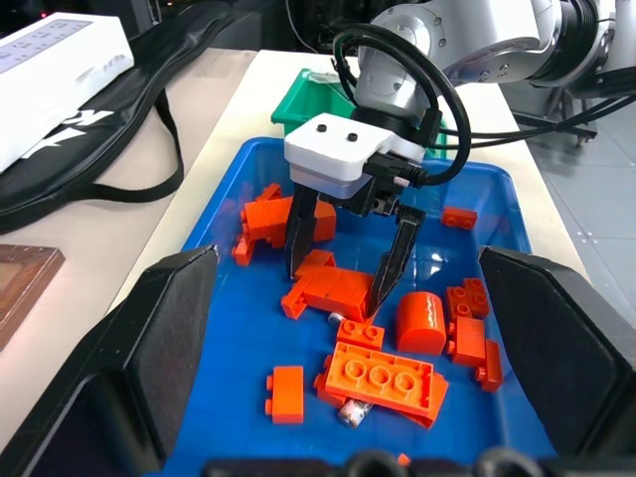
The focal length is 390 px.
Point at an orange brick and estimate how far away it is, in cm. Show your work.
Location: (285, 406)
Opposite edges: (284, 367), (284, 422)
Apparent size = 422 − 367 = 55 px
Physical size ≈ 3.1 cm
Depth = focal length × physical size / apparent size = 390 × 3.1 / 55 = 22.0 cm
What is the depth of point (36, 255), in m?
0.299
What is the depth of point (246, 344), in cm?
26.6
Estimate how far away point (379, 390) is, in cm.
22.6
